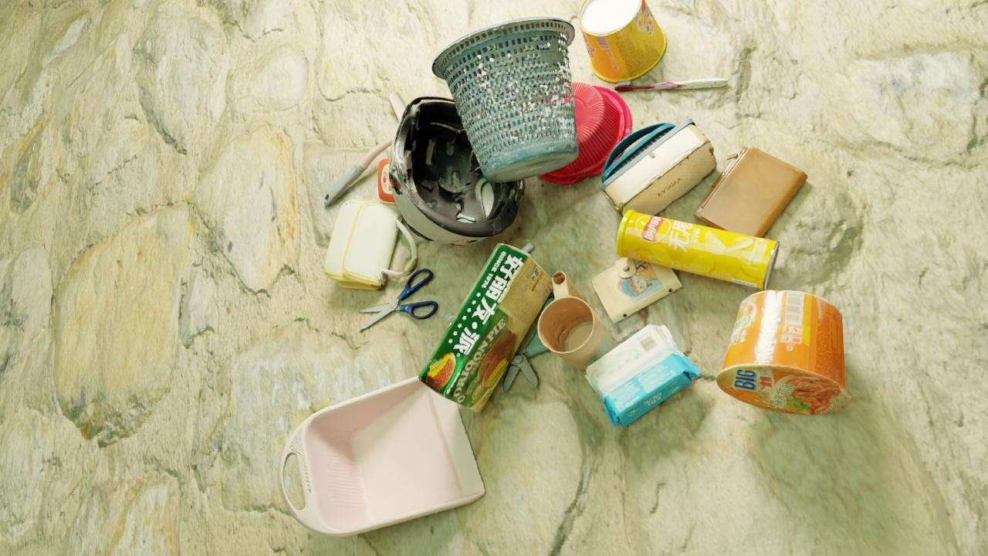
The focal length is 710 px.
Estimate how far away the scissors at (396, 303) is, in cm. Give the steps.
Edges: (362, 327), (436, 312)
True size across the line of sight ≈ 13.2 cm
Size in pixels = √((436 - 362)² + (327 - 312)²) = 76 px
Depth = focal length · true size / size in pixels = 710 · 13.2 / 76 = 123.3 cm
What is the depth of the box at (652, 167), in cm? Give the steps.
Edges: (608, 200), (701, 131)
True size across the line of sight ≈ 17.4 cm
Size in pixels = √((701 - 608)² + (200 - 131)²) = 116 px
Depth = focal length · true size / size in pixels = 710 · 17.4 / 116 = 106.5 cm
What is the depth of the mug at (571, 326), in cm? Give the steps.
Edges: (552, 276), (609, 350)
True size across the line of sight ≈ 13.6 cm
Size in pixels = √((609 - 552)² + (350 - 276)²) = 93 px
Depth = focal length · true size / size in pixels = 710 · 13.6 / 93 = 103.8 cm
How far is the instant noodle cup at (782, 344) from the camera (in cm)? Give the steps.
Edges: (716, 378), (845, 378)
True size across the line of sight ≈ 16.0 cm
Size in pixels = 845 - 716 = 129 px
Depth = focal length · true size / size in pixels = 710 · 16.0 / 129 = 88.1 cm
